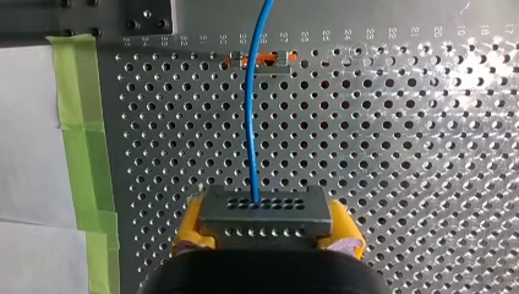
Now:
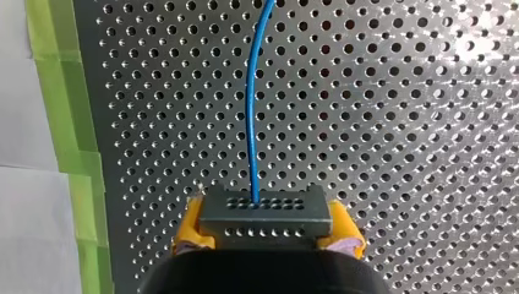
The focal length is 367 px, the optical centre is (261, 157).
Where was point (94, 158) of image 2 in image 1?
[112, 217]
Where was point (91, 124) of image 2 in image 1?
[110, 186]
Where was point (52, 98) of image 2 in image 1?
[75, 163]
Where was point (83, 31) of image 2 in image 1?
[108, 105]
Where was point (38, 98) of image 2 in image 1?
[62, 163]
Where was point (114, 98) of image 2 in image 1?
[132, 164]
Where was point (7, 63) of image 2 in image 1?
[36, 131]
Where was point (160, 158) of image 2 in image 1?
[173, 218]
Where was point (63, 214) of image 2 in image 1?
[78, 269]
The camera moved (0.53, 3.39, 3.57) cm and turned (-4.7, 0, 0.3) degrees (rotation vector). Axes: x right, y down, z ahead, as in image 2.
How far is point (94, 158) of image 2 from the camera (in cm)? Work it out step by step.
In image 1: (112, 217)
Lens distortion: small
Without the rotation = (112, 217) rotated by (4.7, 0, -0.3) degrees = (114, 187)
Shift in y = 187 - 158 = 29 px
Pixels from centre = 187 - 157 = 30 px
Depth = (focal length * move down - pixels from centre * move ahead) / shift = (367 * 3.39 - 30 * 3.57) / 29 = (1244.13 - 107.1) / 29 = 1137.03 / 29 = 39.2 cm
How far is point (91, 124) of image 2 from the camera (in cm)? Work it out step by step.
In image 1: (110, 186)
Lens distortion: small
Without the rotation = (110, 186) rotated by (4.7, 0, -0.3) degrees = (111, 157)
Shift in y = 157 - 124 = 33 px
Pixels from centre = 157 - 157 = 0 px
Depth = (focal length * move down - pixels from centre * move ahead) / shift = (367 * 3.39 - 0 * 3.57) / 33 = (1244.13 - 0) / 33 = 1244.13 / 33 = 37.7 cm
